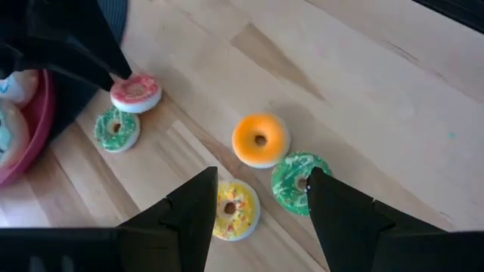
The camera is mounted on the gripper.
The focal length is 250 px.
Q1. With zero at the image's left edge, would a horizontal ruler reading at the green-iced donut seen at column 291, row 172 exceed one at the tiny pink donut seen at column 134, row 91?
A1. Yes

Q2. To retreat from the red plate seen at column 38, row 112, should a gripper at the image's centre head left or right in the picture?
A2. Right

